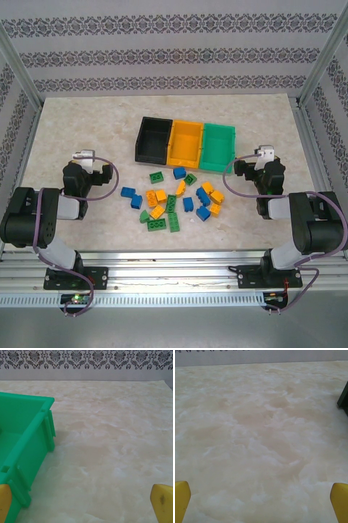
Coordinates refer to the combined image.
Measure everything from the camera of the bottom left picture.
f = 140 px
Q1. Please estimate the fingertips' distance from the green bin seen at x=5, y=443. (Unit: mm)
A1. approx. 200 millimeters

